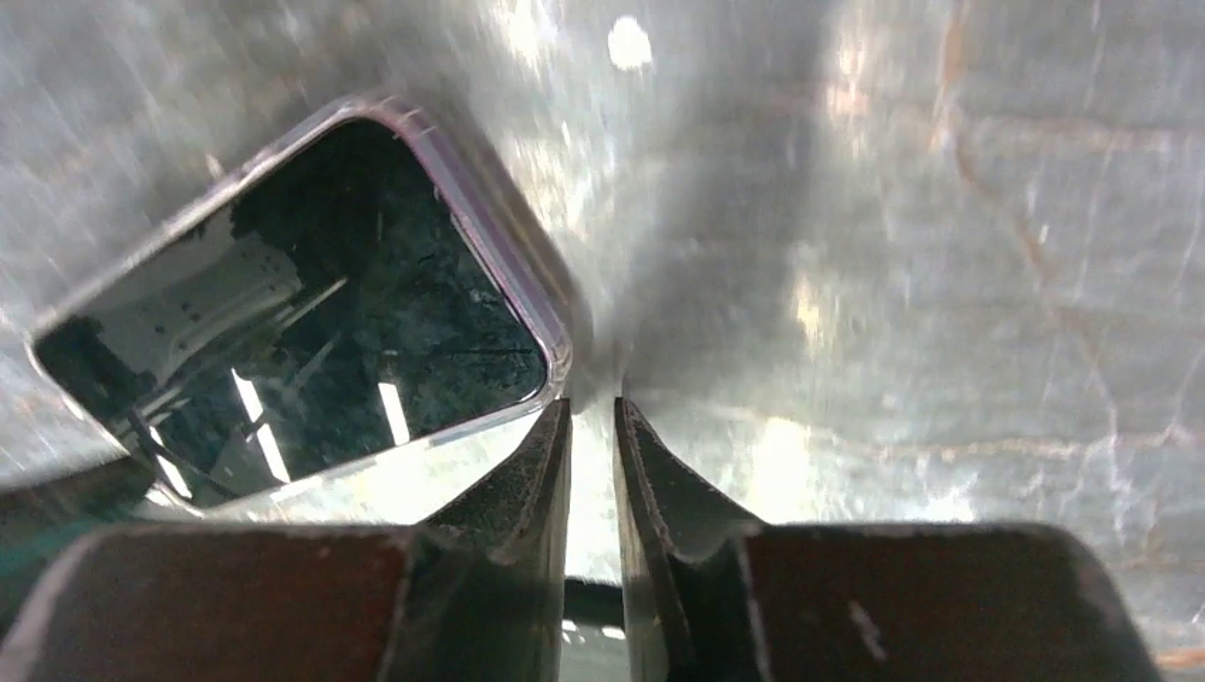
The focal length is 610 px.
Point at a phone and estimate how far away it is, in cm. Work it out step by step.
Position in the image: (324, 327)
Opposite edges: (208, 194), (387, 448)
Size in pixels = √((387 − 208)² + (448 − 194)²) = 311 px
True size ≈ 7.6 cm
Depth = focal length × true size ÷ size in pixels = 610 × 7.6 ÷ 311 = 14.9 cm
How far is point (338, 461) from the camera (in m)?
0.175
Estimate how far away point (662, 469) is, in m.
0.099
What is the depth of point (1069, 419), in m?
0.129
